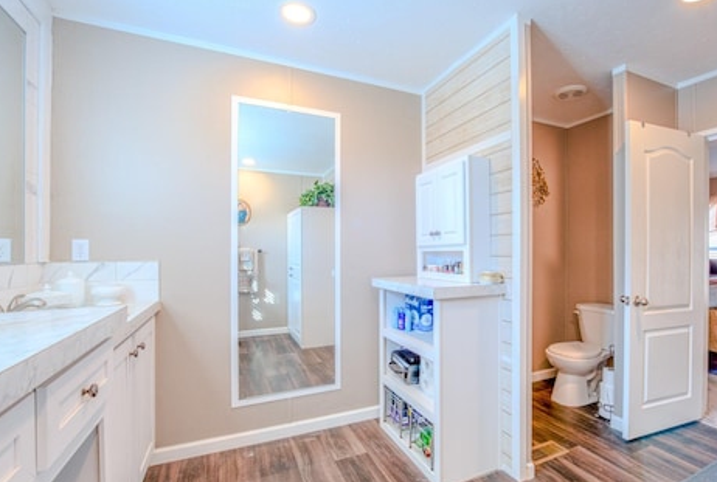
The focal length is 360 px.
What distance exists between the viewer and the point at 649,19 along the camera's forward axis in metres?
1.79

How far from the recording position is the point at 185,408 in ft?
7.10

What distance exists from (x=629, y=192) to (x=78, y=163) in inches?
124

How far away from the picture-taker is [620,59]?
7.10 feet

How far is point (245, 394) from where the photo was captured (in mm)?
2274

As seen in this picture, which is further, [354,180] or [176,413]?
[354,180]

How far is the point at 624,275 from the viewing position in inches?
83.1

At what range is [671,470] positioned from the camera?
5.60 ft

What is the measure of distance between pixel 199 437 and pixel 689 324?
3220 mm

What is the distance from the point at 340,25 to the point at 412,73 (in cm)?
67

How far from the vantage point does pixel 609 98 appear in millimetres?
2656

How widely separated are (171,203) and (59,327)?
1.31 meters

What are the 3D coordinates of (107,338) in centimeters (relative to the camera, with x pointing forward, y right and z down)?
(116, -74, 30)

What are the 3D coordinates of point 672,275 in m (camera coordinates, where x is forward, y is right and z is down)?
(2.11, 2.08, 0.23)

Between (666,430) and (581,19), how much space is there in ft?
8.54

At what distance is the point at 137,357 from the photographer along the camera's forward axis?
1741 millimetres

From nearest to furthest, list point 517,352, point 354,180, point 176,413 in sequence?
point 517,352 < point 176,413 < point 354,180

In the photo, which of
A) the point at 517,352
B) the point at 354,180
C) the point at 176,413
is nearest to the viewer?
the point at 517,352

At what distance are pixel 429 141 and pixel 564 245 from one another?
1.74 meters

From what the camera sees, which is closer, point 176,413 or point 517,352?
point 517,352

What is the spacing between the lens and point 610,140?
286 centimetres

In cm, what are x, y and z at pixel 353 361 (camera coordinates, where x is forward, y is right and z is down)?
(250, -2, 86)

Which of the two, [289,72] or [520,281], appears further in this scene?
[289,72]
